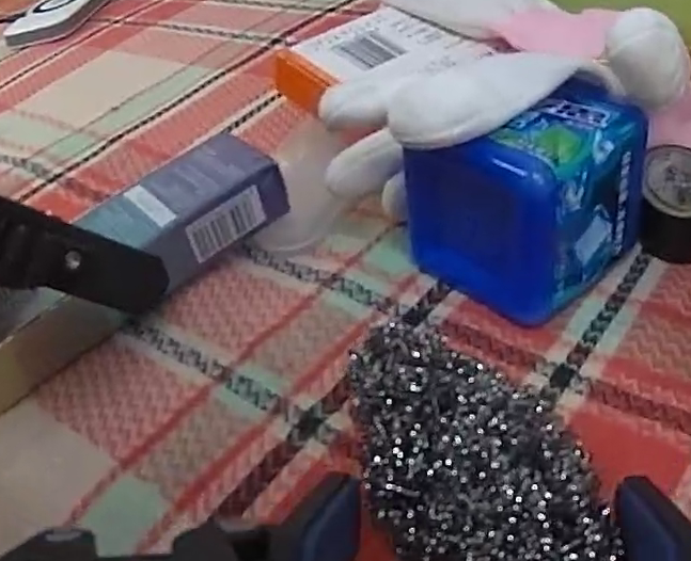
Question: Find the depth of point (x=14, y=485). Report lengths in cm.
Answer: 20.6 cm

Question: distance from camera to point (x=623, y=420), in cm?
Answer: 19.5 cm

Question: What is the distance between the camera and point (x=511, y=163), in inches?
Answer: 8.1 in

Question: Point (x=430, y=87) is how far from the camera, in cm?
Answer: 21.4 cm

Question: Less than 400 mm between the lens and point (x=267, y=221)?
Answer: Yes

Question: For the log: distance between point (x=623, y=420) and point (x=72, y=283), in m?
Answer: 0.146 m

